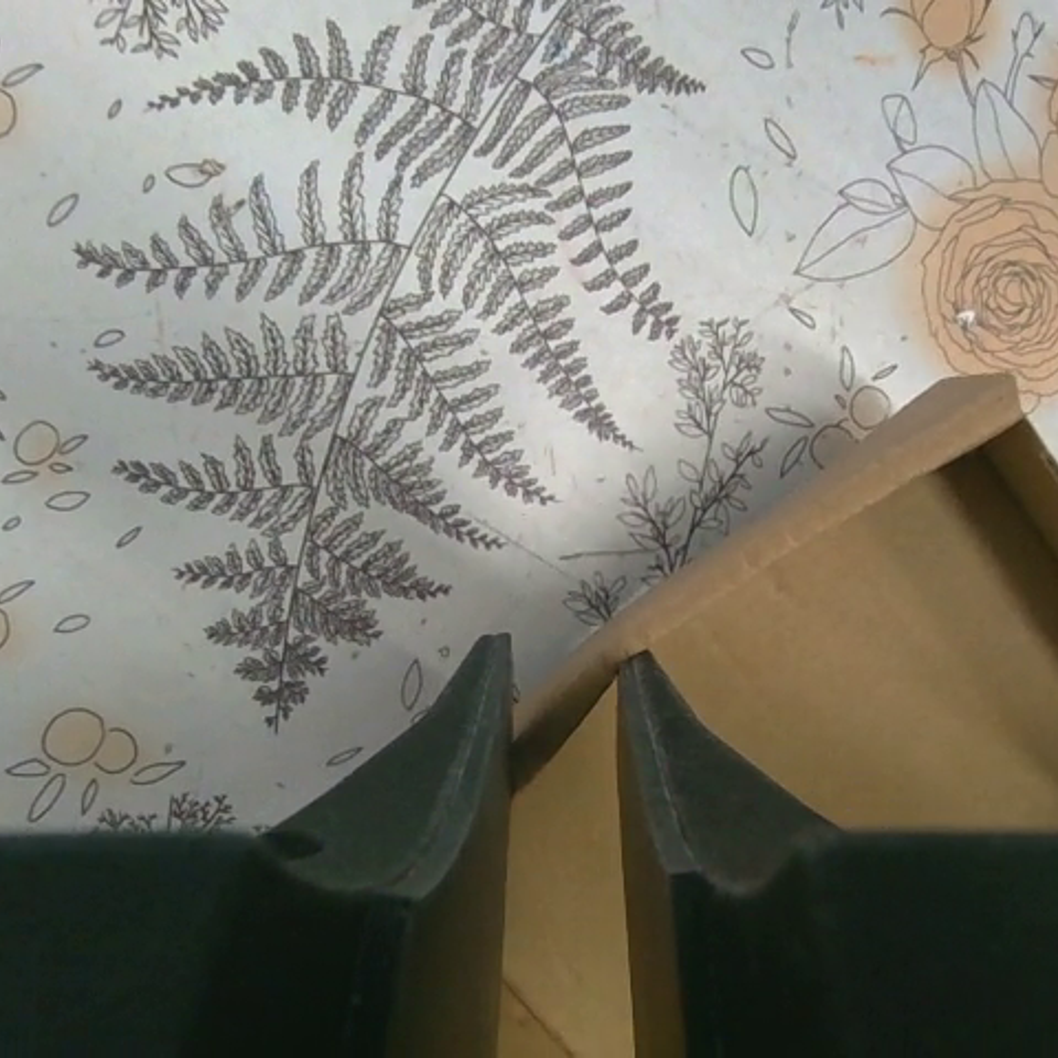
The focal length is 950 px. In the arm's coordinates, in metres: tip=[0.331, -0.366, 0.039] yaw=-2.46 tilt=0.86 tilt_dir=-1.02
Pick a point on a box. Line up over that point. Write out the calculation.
Box: pixel (909, 640)
Where the gripper would land: (551, 635)
Offset right in the picture ~ 0.066 m
Offset up in the picture ~ -0.001 m
Picture right, in the arm's axes = (cos(yaw), sin(yaw)) = (cos(-2.46), sin(-2.46)) = (-0.777, -0.630)
Picture up, in the arm's axes = (-sin(yaw), cos(yaw)) = (0.630, -0.777)
Move = offset right * picture right + offset up * picture up = 0.066 * (-0.777, -0.630) + (-0.001) * (0.630, -0.777) = (-0.052, -0.041) m
Goal = tip + move = (0.331, -0.366) + (-0.052, -0.041) = (0.279, -0.407) m
Length of the move = sqrt((-0.052)**2 + (-0.041)**2) = 0.066 m
Lined up already (within 0.02 m)? 0.066 >= 0.02, so no
